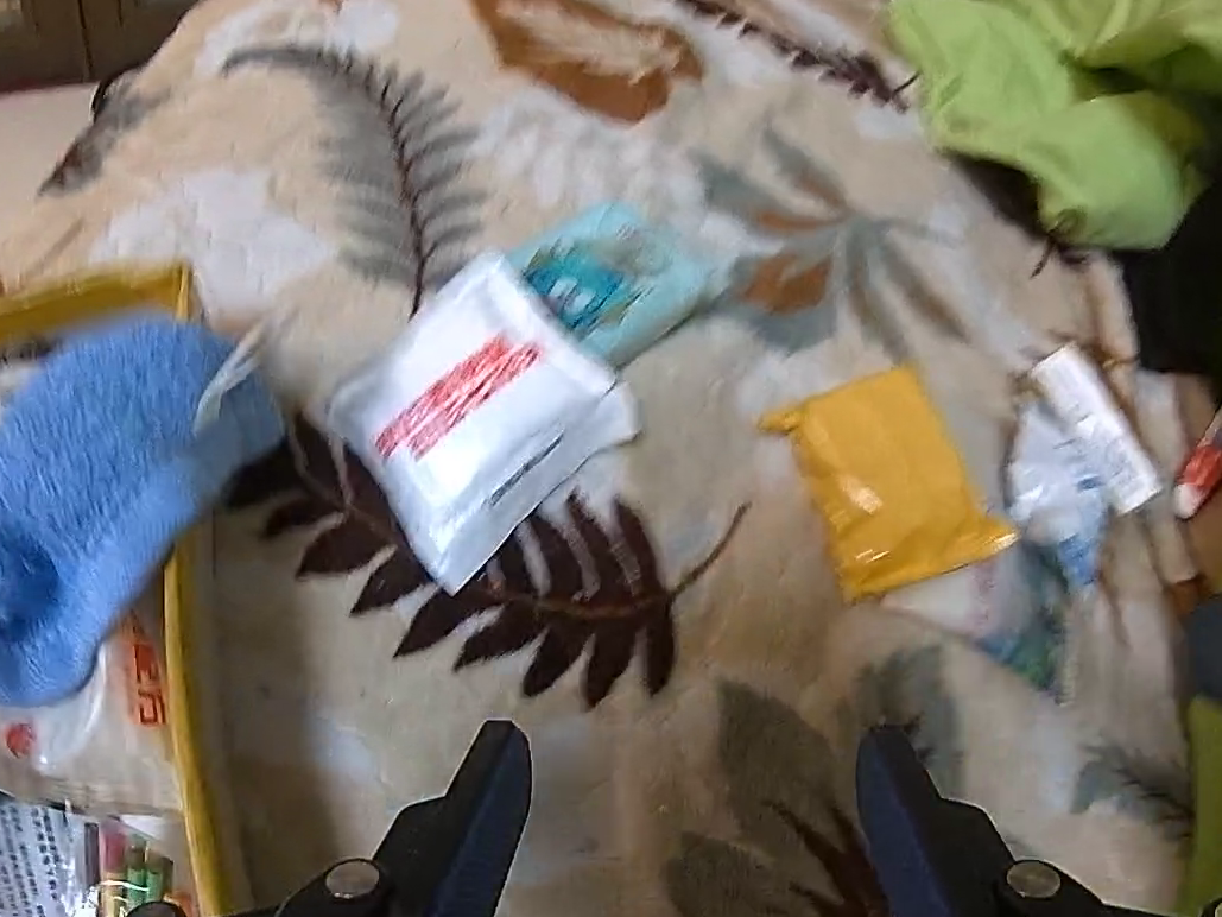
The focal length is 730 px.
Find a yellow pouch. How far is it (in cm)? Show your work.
Pixel: (882, 469)
Edges: (842, 386), (935, 574)
Apparent size = sqrt((935 - 842)**2 + (574 - 386)**2) = 210 px
Actual size ~ 7.0 cm
Distance from the camera = focal length * actual size / apparent size = 730 * 7.0 / 210 = 24.3 cm
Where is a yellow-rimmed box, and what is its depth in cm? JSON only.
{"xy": [210, 845], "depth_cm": 11.3}
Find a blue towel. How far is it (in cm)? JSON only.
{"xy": [97, 443], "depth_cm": 11.9}
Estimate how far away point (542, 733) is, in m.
0.19
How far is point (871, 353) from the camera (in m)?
0.29
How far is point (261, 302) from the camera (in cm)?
21.0
